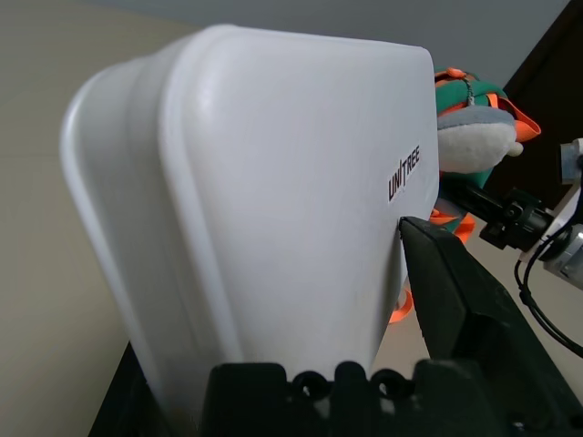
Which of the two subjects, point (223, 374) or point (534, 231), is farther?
point (534, 231)

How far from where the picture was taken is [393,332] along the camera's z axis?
1.355 feet

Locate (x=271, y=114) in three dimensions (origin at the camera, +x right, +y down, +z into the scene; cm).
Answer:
(-0.4, -2.1, 7.0)

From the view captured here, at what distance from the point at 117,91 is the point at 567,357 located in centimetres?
67.2

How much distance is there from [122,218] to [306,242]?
38 mm

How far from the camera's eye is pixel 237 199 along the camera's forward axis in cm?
6.3

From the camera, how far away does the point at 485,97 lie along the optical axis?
38.9 centimetres

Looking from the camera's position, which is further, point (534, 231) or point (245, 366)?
point (534, 231)

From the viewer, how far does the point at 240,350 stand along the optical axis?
70 mm

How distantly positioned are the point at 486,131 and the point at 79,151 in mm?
361

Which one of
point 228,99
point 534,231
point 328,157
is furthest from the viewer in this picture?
point 534,231

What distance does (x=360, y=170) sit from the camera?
0.107 metres

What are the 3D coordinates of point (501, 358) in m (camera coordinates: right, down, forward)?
(0.043, 0.029, 0.074)

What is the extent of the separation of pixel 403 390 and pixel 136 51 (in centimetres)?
75.6

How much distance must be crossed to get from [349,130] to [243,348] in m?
0.064

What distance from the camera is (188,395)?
3.03 inches

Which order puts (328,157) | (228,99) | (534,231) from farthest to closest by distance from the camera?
(534,231) > (328,157) > (228,99)

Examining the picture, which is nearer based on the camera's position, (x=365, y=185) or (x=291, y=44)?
(x=291, y=44)

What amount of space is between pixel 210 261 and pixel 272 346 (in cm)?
2.4

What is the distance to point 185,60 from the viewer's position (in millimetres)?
58

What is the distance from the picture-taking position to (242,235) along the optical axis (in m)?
0.065

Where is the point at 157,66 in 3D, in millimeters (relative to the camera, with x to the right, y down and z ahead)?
(-23, -26, 60)

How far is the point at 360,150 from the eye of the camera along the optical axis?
0.107 metres
